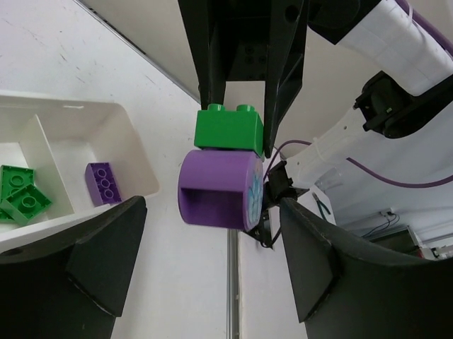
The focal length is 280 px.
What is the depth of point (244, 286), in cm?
53.3
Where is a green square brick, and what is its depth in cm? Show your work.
Location: (27, 203)
Edges: (16, 192), (34, 216)
Span in pixels = sqrt((34 - 16)^2 + (216 - 192)^2) = 30 px
True span: about 3.3 cm
Distance = focal length * true span / span in pixels = 280 * 3.3 / 30 = 30.8 cm
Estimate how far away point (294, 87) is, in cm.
20.0
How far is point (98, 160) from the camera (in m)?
0.418
